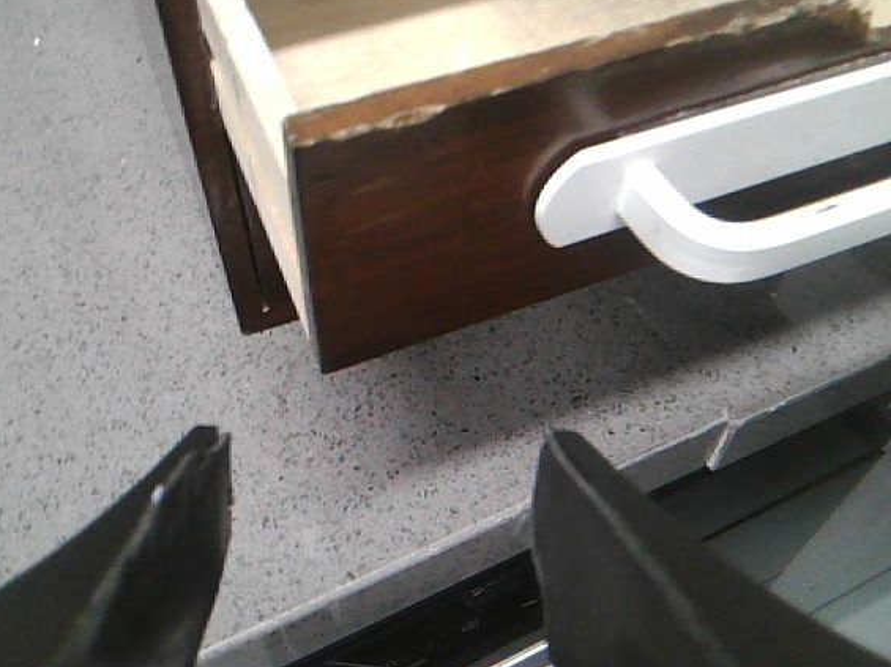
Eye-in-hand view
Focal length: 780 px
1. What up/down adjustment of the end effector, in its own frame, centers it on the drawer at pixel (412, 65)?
3.8cm up
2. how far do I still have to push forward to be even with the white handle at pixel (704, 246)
6.9cm
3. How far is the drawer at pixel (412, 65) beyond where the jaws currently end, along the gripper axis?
20.6cm
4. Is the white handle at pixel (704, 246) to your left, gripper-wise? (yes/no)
no
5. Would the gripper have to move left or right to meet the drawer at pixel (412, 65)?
right
